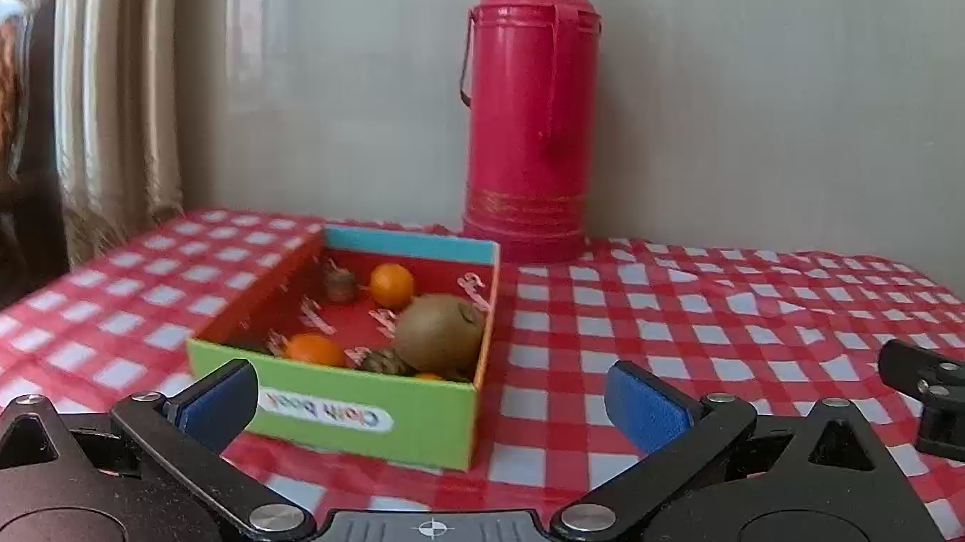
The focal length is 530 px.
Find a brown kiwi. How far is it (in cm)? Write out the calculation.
Pixel: (439, 333)
Endpoints: (395, 325), (481, 345)
Size in pixels = sqrt((481 - 395)^2 + (345 - 325)^2) = 88 px
Real size: about 5.2 cm
Distance from the camera = focal length * real size / size in pixels = 530 * 5.2 / 88 = 31.3 cm
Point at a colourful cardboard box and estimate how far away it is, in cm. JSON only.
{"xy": [363, 414], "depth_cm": 26.0}
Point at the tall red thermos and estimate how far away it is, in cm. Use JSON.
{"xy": [526, 101], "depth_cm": 52.2}
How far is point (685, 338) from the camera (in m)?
0.412
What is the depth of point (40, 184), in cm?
66.3
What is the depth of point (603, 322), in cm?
44.5
